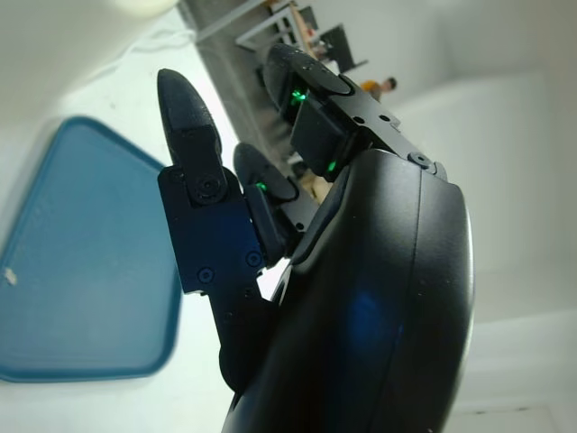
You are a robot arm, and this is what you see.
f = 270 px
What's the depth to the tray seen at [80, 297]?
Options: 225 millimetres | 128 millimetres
225 millimetres

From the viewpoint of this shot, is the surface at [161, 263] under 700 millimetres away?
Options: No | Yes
Yes

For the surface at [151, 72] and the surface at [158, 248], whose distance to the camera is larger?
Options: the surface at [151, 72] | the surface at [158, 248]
the surface at [151, 72]

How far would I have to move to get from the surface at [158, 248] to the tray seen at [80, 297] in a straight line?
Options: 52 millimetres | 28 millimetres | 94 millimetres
94 millimetres

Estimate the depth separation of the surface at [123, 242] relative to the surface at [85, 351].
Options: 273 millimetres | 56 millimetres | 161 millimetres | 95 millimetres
56 millimetres

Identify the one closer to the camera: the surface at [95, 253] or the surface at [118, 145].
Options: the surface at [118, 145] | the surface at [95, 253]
the surface at [95, 253]

